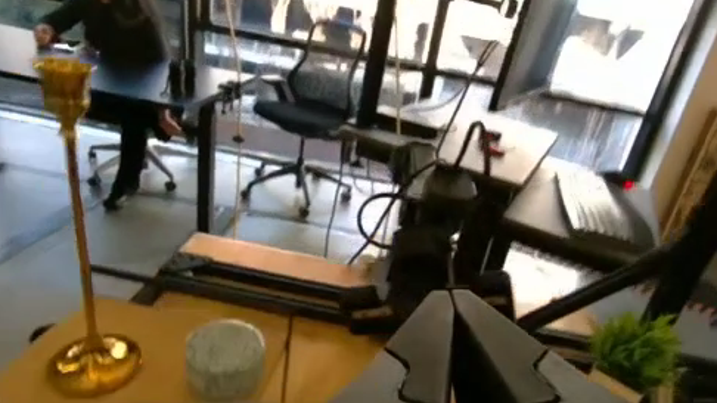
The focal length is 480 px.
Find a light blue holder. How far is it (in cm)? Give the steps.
Pixel: (224, 359)
Endpoints: (185, 360), (263, 360)
Size in pixels = 263 - 185 = 78 px
True size ≈ 5.9 cm
Distance from the camera = focal length · true size / size in pixels = 480 · 5.9 / 78 = 36.3 cm
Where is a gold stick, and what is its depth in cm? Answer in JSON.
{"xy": [78, 223], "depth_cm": 33.4}
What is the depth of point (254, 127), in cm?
312.0
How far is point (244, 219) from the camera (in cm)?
268.3
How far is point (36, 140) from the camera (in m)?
3.07
